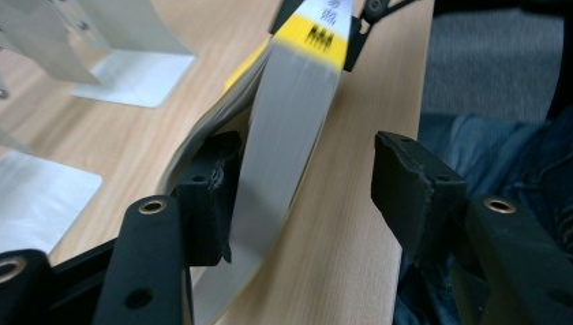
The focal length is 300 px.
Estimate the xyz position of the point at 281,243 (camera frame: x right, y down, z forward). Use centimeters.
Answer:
(-0.3, 5.5, 20.0)

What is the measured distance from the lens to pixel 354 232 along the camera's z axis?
0.195 metres

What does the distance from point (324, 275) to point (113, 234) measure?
16.3cm

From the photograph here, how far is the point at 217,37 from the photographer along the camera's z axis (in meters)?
0.361

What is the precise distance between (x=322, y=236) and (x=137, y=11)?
30.3 cm

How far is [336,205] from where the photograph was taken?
20.8 centimetres

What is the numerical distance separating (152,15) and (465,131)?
0.350 meters

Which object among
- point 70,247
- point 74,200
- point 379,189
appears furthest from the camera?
point 74,200

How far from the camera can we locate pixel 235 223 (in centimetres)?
9.5

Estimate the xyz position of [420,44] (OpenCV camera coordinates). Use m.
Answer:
(0.131, -0.115, 0.288)

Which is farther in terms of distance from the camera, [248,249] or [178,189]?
[248,249]

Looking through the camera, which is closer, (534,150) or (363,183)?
(363,183)

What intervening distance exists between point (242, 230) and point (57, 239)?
0.214 meters

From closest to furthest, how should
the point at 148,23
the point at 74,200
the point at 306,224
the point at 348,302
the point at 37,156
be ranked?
the point at 348,302, the point at 306,224, the point at 74,200, the point at 37,156, the point at 148,23

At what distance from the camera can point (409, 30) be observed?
30.2 centimetres

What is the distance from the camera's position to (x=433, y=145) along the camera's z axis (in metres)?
0.303

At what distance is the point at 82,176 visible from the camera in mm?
266

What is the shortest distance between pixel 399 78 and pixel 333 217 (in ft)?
0.486

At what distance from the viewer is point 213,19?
1.268ft

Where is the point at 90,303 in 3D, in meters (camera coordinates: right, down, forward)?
(-0.044, 0.032, 0.066)

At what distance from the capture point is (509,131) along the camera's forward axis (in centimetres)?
28.9

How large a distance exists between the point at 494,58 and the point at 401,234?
1253 millimetres

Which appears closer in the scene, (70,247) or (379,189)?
(379,189)
